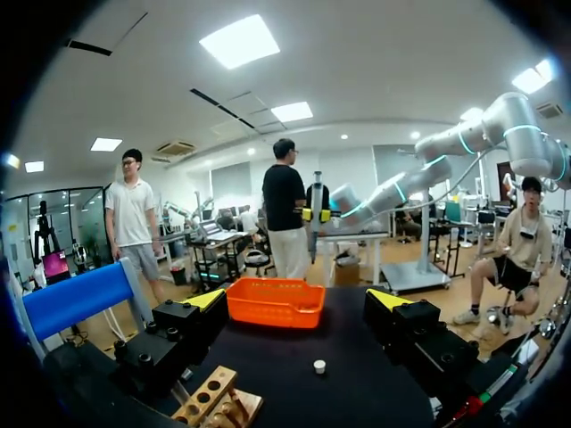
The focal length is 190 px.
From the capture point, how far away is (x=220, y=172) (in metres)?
5.899

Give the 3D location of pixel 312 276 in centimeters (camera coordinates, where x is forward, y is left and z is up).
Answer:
(265.5, -27.2, -78.9)

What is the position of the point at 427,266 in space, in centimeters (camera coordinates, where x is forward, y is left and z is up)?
(193.2, -170.6, -55.9)

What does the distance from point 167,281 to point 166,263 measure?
3.668 ft

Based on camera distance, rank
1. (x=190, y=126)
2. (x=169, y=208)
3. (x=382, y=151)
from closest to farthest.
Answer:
(x=169, y=208) < (x=190, y=126) < (x=382, y=151)

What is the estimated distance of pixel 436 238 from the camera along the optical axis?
2351 mm

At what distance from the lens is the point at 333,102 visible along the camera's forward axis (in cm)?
259.8

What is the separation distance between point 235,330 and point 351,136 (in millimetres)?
4558

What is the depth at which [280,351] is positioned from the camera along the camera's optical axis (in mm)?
366

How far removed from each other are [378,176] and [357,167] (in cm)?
66.3

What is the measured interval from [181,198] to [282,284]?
18.153 ft

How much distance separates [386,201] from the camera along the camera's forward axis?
612 mm

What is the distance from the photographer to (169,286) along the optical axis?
2.413m

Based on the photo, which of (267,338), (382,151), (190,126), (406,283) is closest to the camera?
(267,338)

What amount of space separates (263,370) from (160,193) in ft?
17.497

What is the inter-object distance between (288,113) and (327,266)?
2.509 meters

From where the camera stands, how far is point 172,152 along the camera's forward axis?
3525 mm

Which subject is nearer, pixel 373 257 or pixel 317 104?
pixel 317 104

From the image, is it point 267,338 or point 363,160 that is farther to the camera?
point 363,160

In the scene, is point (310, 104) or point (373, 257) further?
point (373, 257)

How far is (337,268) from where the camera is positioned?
2192 mm

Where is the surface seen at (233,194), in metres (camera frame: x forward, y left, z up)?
(5.887, 1.962, 0.893)

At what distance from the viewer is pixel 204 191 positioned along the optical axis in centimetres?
598.8
